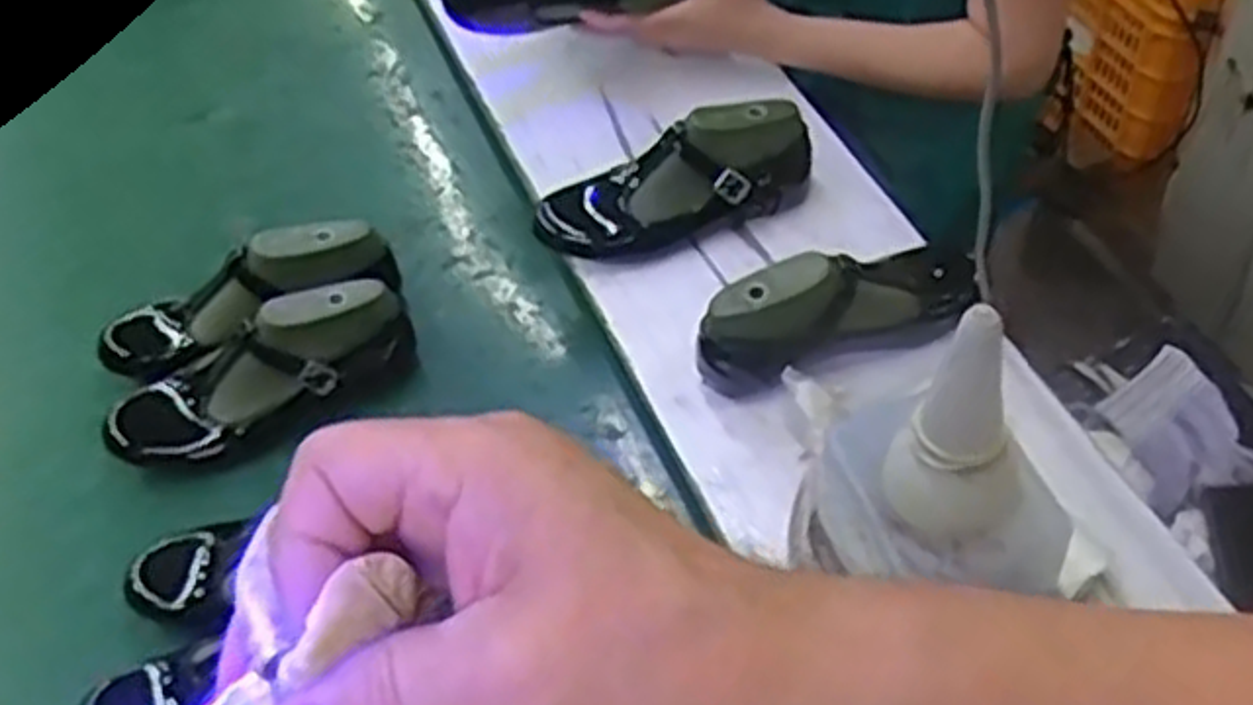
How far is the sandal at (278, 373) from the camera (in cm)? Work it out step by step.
Endpoints: (116, 457), (405, 300)
Real size ≈ 23.9 cm
Size in pixels = √((405 − 116)² + (457 − 300)²) = 329 px
Focal length ≈ 1220 px
Distance = focal length × real size / size in pixels = 1220 × 23.9 / 329 = 88.6 cm
